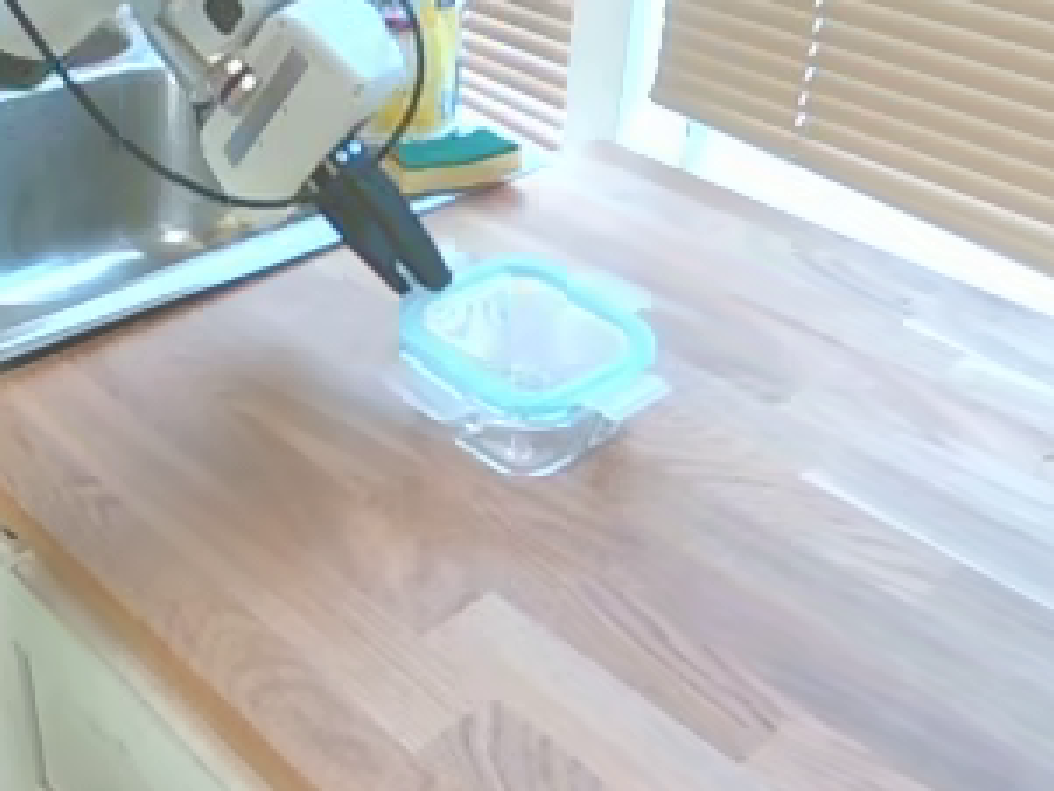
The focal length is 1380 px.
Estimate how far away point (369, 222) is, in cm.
81.8
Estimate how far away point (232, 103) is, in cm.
82.0
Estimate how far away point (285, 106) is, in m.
0.81
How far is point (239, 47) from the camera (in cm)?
78.8
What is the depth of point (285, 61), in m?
0.79
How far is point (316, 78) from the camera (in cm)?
76.8
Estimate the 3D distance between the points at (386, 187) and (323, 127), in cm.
5.7
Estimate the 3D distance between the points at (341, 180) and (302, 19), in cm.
10.9
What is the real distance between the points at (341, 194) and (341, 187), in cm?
0.6
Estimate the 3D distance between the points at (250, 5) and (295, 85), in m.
0.06
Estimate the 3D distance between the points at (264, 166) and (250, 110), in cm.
3.7
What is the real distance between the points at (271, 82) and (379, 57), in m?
0.09
